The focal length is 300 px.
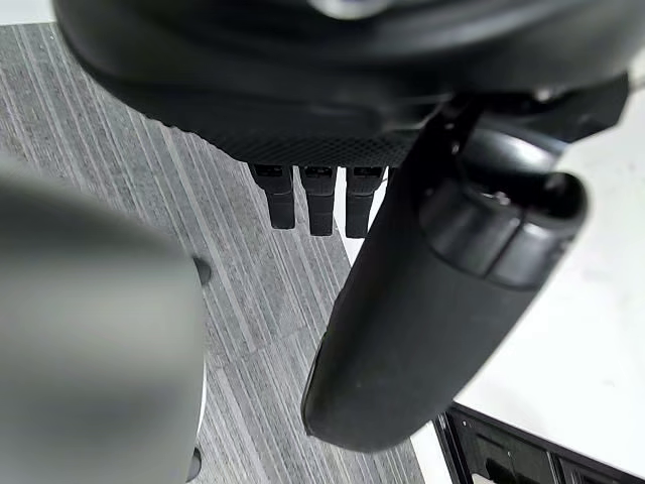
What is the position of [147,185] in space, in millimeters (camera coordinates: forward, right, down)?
(557, -349, -133)

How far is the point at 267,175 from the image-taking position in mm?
119

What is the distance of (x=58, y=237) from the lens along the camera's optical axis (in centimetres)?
10.7

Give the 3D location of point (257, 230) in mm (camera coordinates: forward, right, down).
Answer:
(642, -169, -57)

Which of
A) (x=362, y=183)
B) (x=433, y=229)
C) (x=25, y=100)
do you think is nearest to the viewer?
(x=433, y=229)

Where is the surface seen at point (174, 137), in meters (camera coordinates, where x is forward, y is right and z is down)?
(0.583, -0.312, -0.230)

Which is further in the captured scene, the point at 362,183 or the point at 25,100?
the point at 25,100

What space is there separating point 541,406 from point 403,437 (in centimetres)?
46.0

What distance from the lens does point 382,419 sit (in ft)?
0.229

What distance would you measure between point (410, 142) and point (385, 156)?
0.033 feet

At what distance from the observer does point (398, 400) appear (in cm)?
6.6

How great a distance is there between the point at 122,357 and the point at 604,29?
0.389 ft

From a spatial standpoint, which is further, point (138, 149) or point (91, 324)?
point (138, 149)

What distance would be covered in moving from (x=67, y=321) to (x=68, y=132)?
0.628 meters

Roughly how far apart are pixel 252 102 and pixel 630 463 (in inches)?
20.53

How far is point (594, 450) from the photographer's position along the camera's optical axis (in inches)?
14.60

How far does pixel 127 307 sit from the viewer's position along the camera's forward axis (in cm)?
8.8

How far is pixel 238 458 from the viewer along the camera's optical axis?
1.939 ft

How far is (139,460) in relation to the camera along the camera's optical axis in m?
0.079

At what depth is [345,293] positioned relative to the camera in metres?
0.065

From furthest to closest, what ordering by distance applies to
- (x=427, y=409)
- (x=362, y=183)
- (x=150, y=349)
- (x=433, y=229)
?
(x=362, y=183)
(x=150, y=349)
(x=427, y=409)
(x=433, y=229)

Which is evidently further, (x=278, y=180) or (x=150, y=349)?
(x=278, y=180)

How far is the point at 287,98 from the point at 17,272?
3.93 inches
